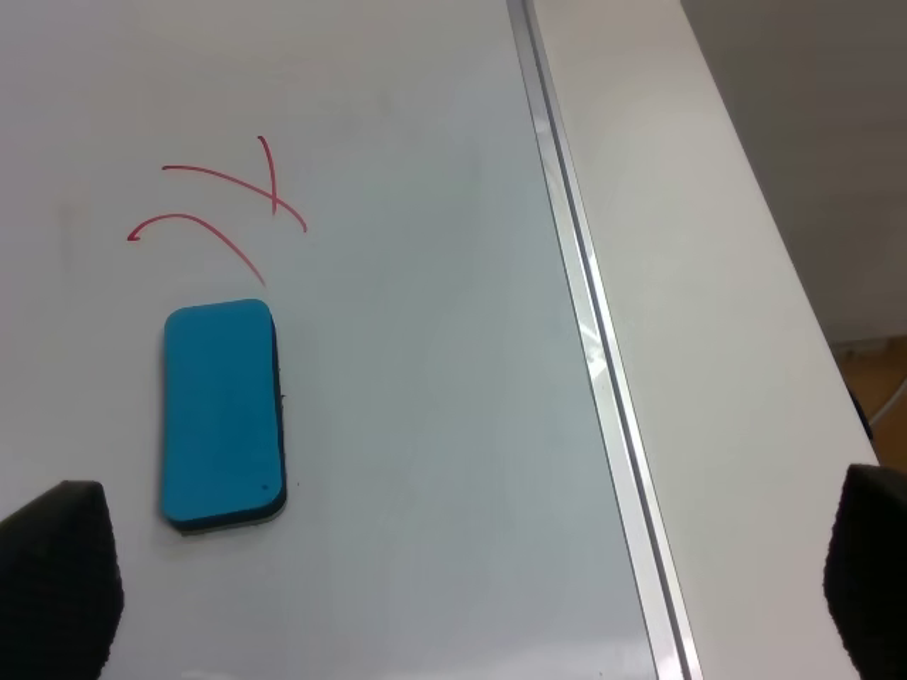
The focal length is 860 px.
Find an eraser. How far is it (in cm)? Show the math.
Position in the image: (218, 417)
Opposite edges: (162, 419), (282, 413)
Apparent span = √((282 - 162)² + (419 - 413)²) = 120 px
Actual span ≈ 5.4 cm
Depth = focal length · actual span / apparent span = 860 · 5.4 / 120 = 38.7 cm
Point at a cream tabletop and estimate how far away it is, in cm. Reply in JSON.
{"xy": [707, 282], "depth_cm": 48.7}
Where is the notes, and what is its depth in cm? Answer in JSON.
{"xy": [237, 182], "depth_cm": 52.6}
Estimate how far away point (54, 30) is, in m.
0.620
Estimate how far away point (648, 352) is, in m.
0.455
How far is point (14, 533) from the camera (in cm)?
9.9
